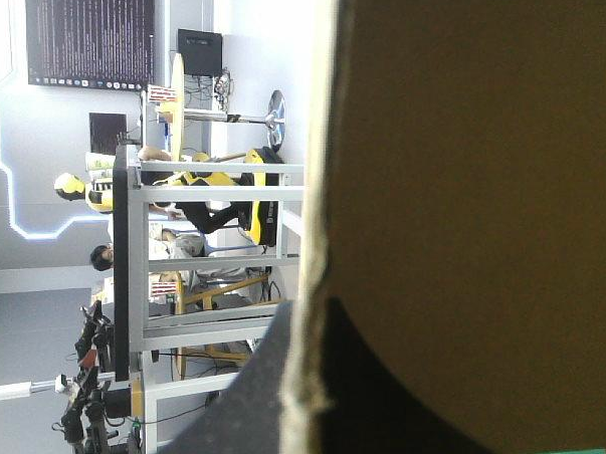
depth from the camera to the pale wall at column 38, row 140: 4.45 m
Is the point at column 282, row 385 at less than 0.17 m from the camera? yes
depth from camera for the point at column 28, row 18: 4.20 m
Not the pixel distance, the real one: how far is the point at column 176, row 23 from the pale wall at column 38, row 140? 1.61 m
